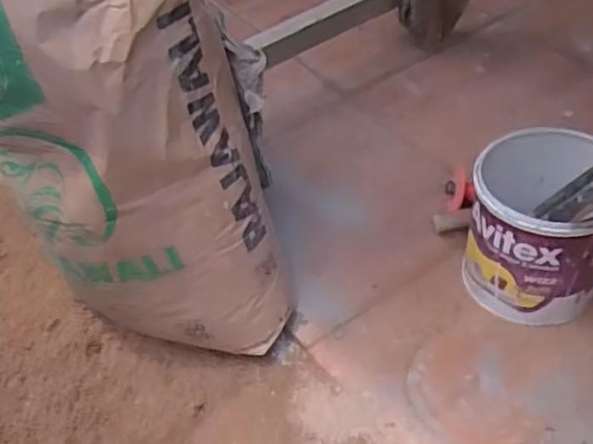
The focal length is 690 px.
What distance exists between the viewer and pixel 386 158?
1.148m

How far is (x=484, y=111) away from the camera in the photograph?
119.3cm

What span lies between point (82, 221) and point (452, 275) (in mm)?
514

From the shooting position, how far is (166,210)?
74.7cm

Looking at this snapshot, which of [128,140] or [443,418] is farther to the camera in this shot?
[443,418]

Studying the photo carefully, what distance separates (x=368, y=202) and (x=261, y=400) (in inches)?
13.98

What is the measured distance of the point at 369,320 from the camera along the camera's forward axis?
0.946 metres

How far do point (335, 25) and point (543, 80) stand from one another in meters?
0.366

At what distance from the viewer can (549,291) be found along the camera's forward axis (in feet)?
2.812

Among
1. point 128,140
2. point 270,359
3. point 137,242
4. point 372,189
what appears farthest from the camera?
point 372,189

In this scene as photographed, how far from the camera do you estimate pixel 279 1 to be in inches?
59.40

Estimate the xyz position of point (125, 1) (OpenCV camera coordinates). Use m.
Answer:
(-0.159, -0.205, 0.644)

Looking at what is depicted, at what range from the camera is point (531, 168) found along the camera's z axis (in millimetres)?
932

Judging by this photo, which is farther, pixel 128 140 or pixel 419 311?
pixel 419 311

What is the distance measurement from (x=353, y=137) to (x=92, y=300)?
541 mm

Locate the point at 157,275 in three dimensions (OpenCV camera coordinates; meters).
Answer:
(-0.163, 0.063, 0.795)

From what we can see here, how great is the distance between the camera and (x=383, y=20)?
1.381 meters

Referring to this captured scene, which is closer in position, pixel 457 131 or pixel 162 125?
pixel 162 125

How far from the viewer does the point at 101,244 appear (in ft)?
2.493

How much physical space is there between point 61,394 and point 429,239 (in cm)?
55.3

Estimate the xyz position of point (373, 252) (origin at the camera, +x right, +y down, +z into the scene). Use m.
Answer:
(0.111, 0.045, 1.003)

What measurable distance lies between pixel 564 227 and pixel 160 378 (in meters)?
0.532

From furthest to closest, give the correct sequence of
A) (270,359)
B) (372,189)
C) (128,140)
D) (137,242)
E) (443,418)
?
(372,189)
(270,359)
(443,418)
(137,242)
(128,140)
